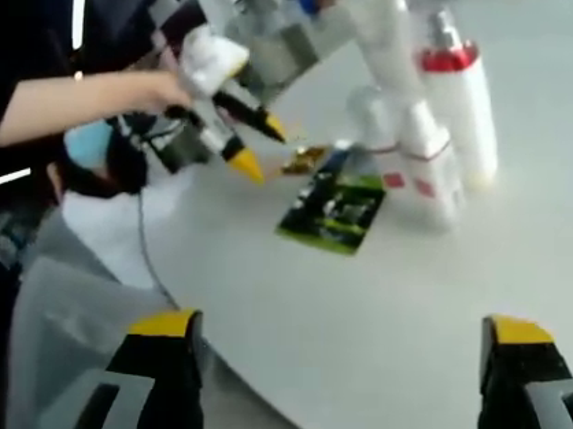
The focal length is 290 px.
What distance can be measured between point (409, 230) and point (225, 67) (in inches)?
10.39

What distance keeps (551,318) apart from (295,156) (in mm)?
385

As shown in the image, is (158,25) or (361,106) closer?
(361,106)

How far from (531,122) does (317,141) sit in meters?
0.303

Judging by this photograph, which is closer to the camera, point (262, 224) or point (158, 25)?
point (262, 224)

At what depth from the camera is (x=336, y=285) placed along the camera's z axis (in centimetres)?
23.8

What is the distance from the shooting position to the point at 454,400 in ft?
0.415

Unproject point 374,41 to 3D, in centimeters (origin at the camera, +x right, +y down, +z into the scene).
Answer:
(6.4, -13.2, 18.7)

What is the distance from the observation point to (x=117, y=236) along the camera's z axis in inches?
22.71

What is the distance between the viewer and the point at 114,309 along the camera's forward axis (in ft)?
0.956

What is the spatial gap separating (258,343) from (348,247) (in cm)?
12.0

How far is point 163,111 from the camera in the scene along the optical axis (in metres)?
0.363

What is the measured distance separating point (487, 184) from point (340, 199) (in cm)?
15.1

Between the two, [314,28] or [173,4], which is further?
[314,28]

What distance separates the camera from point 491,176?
0.202 metres

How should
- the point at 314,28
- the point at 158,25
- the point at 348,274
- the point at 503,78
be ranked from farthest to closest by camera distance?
the point at 314,28 > the point at 158,25 > the point at 503,78 > the point at 348,274

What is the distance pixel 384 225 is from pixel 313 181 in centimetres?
13.1

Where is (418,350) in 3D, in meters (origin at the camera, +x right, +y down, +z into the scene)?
(0.083, 0.093, 0.163)

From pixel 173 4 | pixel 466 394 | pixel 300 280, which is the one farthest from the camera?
pixel 173 4

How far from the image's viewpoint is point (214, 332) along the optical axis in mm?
277

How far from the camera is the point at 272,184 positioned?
415mm

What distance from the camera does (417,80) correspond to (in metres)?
0.186

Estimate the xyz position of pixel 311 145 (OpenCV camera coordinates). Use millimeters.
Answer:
(38, -104, 432)
